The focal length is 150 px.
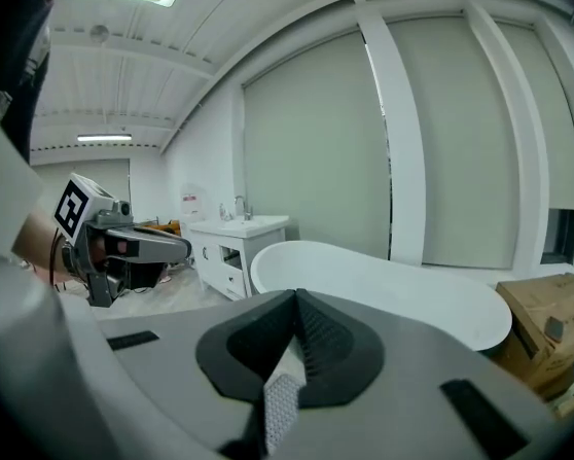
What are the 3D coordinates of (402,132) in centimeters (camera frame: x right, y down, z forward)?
(71.1, -59.6, 69.8)

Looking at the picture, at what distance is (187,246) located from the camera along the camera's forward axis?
0.195 metres

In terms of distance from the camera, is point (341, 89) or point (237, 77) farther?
point (237, 77)

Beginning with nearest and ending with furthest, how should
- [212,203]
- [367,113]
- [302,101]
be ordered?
1. [367,113]
2. [302,101]
3. [212,203]

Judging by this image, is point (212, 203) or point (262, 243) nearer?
point (262, 243)

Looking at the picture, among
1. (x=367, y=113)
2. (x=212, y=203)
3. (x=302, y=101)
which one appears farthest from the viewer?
(x=212, y=203)

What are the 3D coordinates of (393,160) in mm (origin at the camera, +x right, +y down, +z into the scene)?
(666, -432, 785)

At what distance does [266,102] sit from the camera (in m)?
1.403

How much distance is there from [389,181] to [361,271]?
0.659 meters

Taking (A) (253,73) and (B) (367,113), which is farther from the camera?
(A) (253,73)

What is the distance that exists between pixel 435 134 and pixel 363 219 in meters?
0.833

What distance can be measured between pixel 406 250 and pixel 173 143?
15.576 ft

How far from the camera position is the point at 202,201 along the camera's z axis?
2284mm

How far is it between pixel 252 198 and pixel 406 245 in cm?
160.4

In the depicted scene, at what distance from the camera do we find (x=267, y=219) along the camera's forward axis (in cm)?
141.1

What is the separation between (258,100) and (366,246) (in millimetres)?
1947

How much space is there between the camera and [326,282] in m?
0.998

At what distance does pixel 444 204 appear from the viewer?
766mm

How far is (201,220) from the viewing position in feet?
7.514

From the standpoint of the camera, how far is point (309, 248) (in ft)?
3.628

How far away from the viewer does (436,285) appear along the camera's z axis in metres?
0.632

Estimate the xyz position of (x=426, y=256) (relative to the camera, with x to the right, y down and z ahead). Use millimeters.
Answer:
(1040, 226, 913)

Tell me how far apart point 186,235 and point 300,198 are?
1.880 m
